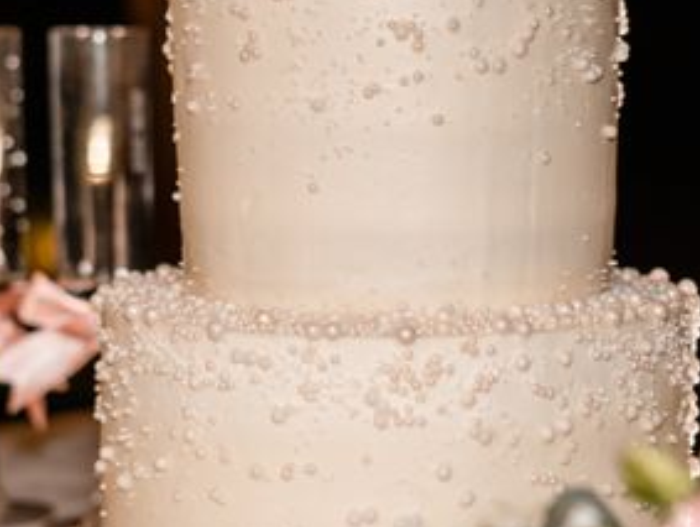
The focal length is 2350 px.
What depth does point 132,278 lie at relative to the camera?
7.06 feet

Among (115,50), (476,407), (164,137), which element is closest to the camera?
(476,407)

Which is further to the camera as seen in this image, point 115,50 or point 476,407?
point 115,50

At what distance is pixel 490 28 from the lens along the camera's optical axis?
6.25 feet

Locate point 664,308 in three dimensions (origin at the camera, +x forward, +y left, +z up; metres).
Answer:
(1.99, -0.27, -0.04)

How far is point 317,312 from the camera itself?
1925 millimetres

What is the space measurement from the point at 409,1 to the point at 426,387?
1.01ft

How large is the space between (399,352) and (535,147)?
8.4 inches

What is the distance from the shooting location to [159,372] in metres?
1.95

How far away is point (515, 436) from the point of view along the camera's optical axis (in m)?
1.88

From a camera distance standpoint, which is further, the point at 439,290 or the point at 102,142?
the point at 102,142

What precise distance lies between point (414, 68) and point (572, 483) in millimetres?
360

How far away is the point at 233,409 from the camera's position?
1.91 m

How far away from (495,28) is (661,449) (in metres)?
0.39

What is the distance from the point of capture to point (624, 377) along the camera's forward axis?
6.36ft

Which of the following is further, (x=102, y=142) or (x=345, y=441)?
(x=102, y=142)

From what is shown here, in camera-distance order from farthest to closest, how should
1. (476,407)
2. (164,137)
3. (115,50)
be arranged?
(164,137)
(115,50)
(476,407)

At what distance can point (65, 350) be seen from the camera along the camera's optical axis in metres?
2.39

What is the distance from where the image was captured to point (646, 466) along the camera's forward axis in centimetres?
126

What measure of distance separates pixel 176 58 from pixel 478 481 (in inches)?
18.0

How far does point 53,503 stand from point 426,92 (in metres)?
1.04

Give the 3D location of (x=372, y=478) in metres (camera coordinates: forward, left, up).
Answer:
(1.87, -0.02, -0.17)

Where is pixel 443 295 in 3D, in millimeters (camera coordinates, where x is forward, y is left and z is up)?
(1919, -77, -26)
